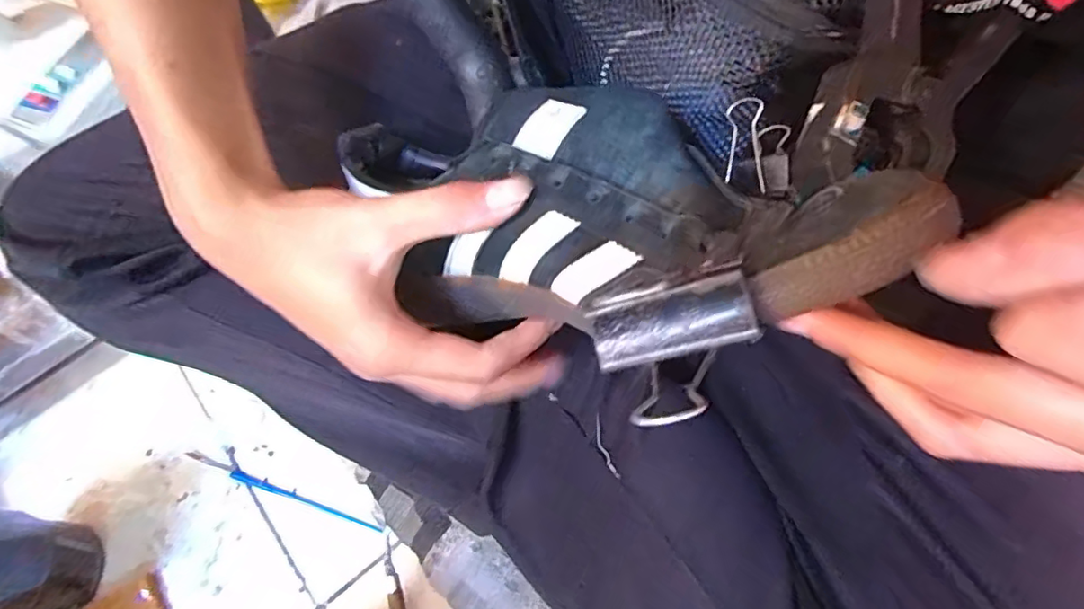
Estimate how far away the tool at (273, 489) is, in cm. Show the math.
Opposite edges: (186, 453), (378, 532)
Physical span across the view ≈ 15.0 cm
Span in pixels = √((378 - 186)² + (532 - 453)²) = 208 px
Focal length ≈ 570 px
Distance = focal length · physical span / span in pixels = 570 · 15.0 / 208 = 41.1 cm
